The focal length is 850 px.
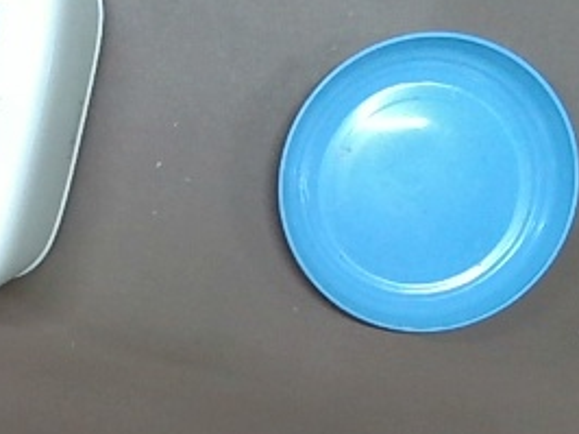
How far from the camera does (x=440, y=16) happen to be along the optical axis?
1.983 ft

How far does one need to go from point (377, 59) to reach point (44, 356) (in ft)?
1.012

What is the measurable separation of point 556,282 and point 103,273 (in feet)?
1.046

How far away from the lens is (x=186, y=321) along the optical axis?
1.972 ft

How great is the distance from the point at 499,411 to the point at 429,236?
5.53 inches

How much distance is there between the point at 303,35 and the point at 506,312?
24.0 centimetres

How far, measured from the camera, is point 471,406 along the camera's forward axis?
2.069 ft

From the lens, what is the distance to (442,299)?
1.995 ft

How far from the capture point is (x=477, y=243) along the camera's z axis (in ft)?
2.006

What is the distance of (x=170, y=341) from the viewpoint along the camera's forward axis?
601 millimetres

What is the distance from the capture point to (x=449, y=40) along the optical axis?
58.5 cm

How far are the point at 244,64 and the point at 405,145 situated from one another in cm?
12.2

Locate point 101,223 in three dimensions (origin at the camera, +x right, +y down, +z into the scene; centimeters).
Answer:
(-13.4, 0.4, 58.9)

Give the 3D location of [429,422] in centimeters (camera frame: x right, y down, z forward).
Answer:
(10.0, 15.0, 62.8)

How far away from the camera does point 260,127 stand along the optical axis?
1.956 ft

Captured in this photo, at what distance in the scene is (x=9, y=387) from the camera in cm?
59.0

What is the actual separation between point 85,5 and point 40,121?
3.93 inches

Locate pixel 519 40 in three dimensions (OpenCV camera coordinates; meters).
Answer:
(0.149, -0.116, 0.612)
